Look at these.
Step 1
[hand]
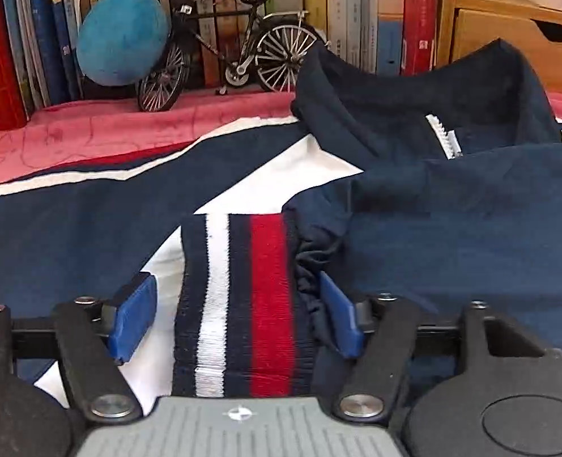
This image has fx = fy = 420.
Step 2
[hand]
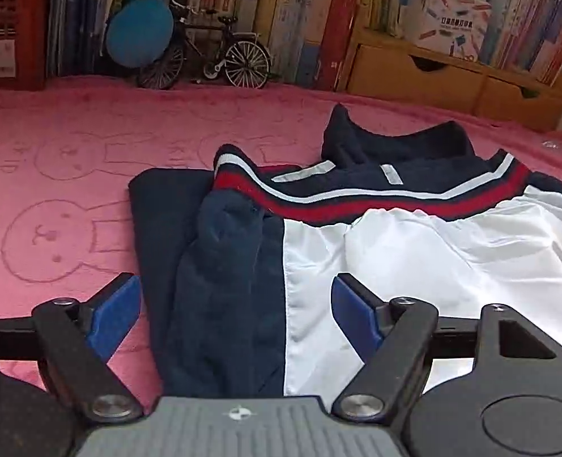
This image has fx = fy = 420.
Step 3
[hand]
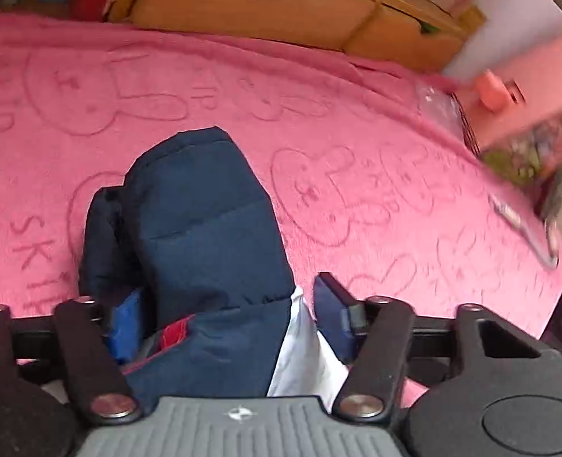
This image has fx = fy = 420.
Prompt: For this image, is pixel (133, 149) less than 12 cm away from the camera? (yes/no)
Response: No.

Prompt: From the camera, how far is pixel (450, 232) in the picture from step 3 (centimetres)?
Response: Approx. 37.9 cm.

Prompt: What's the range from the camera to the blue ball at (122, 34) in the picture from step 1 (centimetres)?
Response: Approx. 25.9 cm.

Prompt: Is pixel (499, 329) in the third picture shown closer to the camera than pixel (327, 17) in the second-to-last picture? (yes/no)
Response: Yes.

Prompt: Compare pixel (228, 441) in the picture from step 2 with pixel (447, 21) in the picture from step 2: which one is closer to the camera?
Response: Pixel (228, 441) in the picture from step 2.

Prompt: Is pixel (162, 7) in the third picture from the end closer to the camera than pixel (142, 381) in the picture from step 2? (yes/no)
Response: No.

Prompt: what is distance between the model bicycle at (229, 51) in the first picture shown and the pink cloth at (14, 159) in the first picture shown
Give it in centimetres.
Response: Approx. 19.1 cm.

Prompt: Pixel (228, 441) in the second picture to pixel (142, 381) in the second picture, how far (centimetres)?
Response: Approx. 14.8 cm.

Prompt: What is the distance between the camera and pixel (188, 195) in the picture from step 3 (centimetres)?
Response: Approx. 14.6 cm.

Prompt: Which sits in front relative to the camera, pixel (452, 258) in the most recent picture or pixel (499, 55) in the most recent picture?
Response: Pixel (452, 258) in the most recent picture.

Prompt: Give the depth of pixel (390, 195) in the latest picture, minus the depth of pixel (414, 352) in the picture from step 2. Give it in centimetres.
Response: 26.5 cm.

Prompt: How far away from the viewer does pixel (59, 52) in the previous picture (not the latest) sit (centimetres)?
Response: Approx. 37.4 cm.

